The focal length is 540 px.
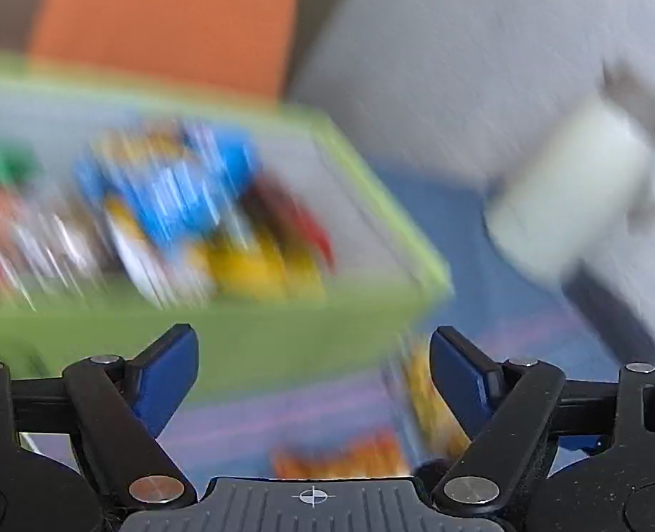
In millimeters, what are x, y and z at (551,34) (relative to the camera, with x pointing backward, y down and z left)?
(-682, -333, -332)

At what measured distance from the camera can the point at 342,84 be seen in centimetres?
105.7

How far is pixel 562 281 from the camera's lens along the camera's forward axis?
24.16 inches

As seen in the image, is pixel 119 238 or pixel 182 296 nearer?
pixel 182 296

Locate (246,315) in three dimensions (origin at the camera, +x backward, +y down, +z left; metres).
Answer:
(-0.222, 0.021, 0.034)

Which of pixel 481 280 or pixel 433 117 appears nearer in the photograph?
pixel 481 280

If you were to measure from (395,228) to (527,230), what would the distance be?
0.316 metres

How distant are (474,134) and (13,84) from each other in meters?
0.696

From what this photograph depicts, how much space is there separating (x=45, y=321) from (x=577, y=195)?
532 mm

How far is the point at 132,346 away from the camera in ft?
0.668

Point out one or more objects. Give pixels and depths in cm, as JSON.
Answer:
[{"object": "green box", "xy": [238, 339], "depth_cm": 23.5}]

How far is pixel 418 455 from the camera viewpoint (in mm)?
314

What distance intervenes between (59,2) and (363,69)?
629mm

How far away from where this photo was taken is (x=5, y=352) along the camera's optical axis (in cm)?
16.9

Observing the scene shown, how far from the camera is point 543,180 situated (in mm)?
558

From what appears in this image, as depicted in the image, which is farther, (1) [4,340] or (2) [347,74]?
(2) [347,74]

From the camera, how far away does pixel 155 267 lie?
224 mm

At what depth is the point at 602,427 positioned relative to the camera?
0.089m
